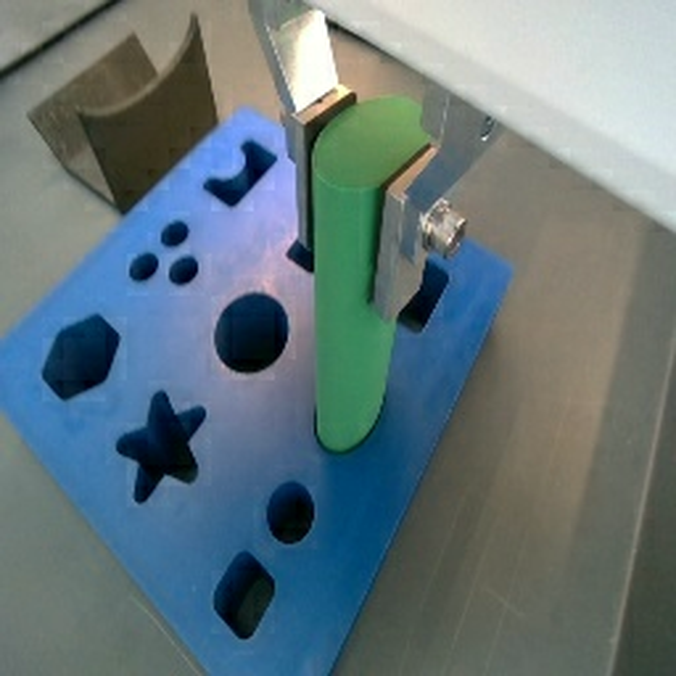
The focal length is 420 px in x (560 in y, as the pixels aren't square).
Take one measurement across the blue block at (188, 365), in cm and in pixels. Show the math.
Actual size ≈ 23.1 cm
Edge pixels: (56, 287), (410, 498)
Apparent size = √((410 - 56)² + (498 - 287)²) = 412 px
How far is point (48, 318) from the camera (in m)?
0.24
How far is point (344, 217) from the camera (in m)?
0.12
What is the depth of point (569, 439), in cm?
26.3
